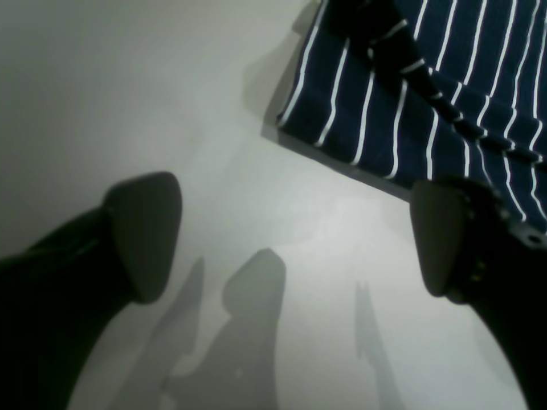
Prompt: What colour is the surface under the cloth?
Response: Pale grey or off-white

Prompt: What's the z-distance of pixel (217, 173) from the camera, in mm?
Response: 178 millimetres from the camera.

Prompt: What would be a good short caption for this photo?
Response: Gripper above a striped cloth

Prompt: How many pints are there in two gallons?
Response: 16 pints

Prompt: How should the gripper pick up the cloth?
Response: Pinch a raised fold or an edge gently and lift slowly so the cloth doesn't snag.

Prompt: Give me the direct distance from the spot at (470, 74) to pixel (217, 173). [mm]
Response: Approximately 228 millimetres.

